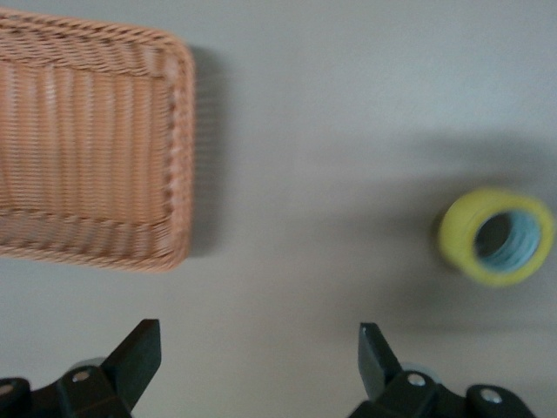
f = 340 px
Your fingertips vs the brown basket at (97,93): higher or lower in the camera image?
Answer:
lower
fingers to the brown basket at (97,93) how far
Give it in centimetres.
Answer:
roughly 35.2 cm
